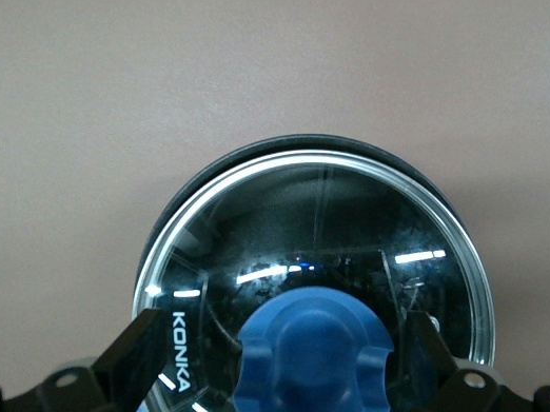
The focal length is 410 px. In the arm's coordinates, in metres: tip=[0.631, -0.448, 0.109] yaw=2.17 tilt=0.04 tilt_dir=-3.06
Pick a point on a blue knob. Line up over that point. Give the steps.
Blue knob: at (316, 354)
Going straight down, the gripper lands at: (287, 318)
Error right in the image: about 0.011 m
Error up in the image: about -0.005 m
Image right, in the arm's axes = (cos(yaw), sin(yaw)) = (cos(2.17), sin(2.17)) = (-0.564, 0.826)
Image up, in the arm's axes = (-sin(yaw), cos(yaw)) = (-0.826, -0.564)
Move = error right * image right + error up * image up = 0.011 * (-0.564, 0.826) + (-0.005) * (-0.826, -0.564) = (-0.002, 0.012) m
New position = tip + move = (0.631, -0.448) + (-0.002, 0.012) = (0.629, -0.436) m
Length of the move = sqrt((-0.002)^2 + 0.012^2) = 0.012 m
Already lined up (within 0.02 m)? 0.012 < 0.02, so yes
